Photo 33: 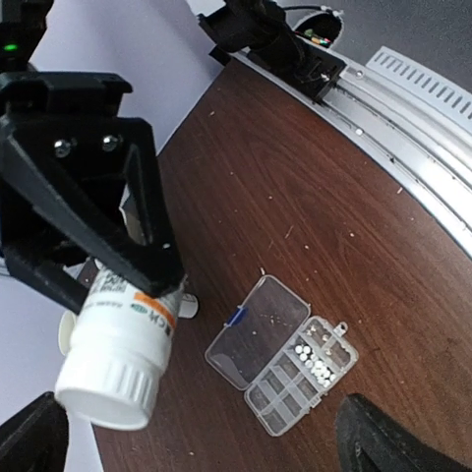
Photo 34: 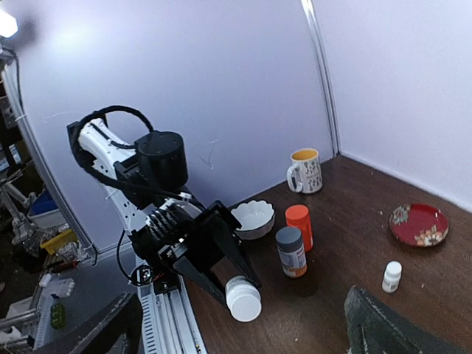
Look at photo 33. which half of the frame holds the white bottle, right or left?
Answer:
Left.
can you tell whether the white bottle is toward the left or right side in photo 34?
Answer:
Right.
